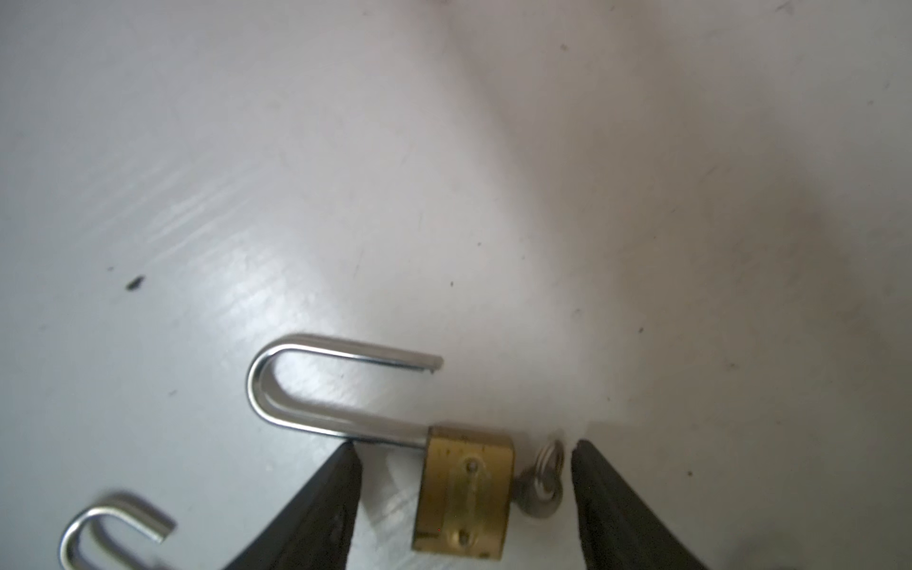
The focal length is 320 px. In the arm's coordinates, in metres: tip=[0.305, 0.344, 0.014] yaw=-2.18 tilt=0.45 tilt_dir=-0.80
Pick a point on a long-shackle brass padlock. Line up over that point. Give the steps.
Long-shackle brass padlock: at (463, 498)
Going straight down, the gripper lands at: (464, 459)
Error right in the picture ~ -0.001 m
Error up in the picture ~ -0.008 m
Picture right, in the arm's axes = (cos(yaw), sin(yaw)) = (cos(-2.18), sin(-2.18)) = (-0.572, -0.820)
Picture up, in the arm's axes = (-sin(yaw), cos(yaw)) = (0.820, -0.572)
Move = error right * picture right + error up * picture up = -0.001 * (-0.572, -0.820) + (-0.008) * (0.820, -0.572) = (-0.006, 0.005) m
Target = tip + move = (0.305, 0.344) + (-0.006, 0.005) = (0.299, 0.349) m
Length of the move = sqrt((-0.006)**2 + 0.005**2) = 0.008 m
Lined up before moving (within 0.02 m)? 0.008 < 0.02, so yes
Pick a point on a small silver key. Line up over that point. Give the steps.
Small silver key: at (540, 486)
Going straight down, the gripper lands at: (464, 459)
Error right in the picture ~ 0.025 m
Error up in the picture ~ -0.011 m
Picture right, in the arm's axes = (cos(yaw), sin(yaw)) = (cos(-2.18), sin(-2.18)) = (-0.572, -0.820)
Picture up, in the arm's axes = (-sin(yaw), cos(yaw)) = (0.820, -0.572)
Move = error right * picture right + error up * picture up = 0.025 * (-0.572, -0.820) + (-0.011) * (0.820, -0.572) = (-0.023, -0.014) m
Target = tip + move = (0.305, 0.344) + (-0.023, -0.014) = (0.282, 0.330) m
Length of the move = sqrt((-0.023)**2 + (-0.014)**2) = 0.027 m
Lined up before moving (within 0.02 m)? 0.027 >= 0.02, so no
